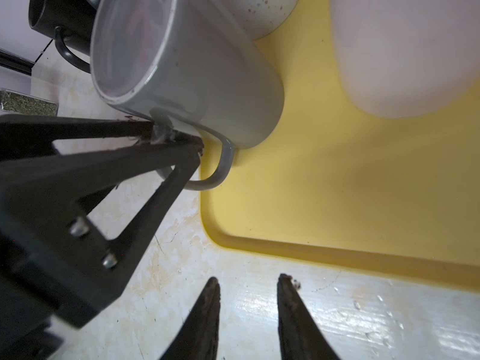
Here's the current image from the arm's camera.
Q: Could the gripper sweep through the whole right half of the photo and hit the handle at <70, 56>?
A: no
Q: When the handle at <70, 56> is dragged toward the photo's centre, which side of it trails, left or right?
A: left
